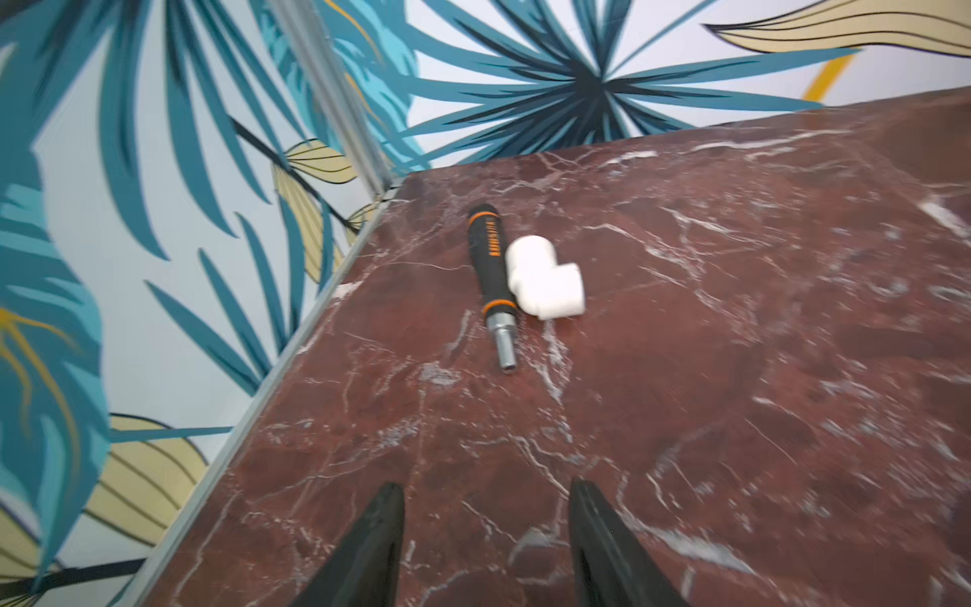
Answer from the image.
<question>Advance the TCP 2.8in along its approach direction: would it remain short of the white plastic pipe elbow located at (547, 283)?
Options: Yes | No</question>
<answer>Yes</answer>
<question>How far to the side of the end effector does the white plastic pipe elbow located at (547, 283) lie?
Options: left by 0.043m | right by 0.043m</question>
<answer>right by 0.043m</answer>
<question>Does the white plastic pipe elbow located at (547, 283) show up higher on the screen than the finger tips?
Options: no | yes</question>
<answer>yes</answer>
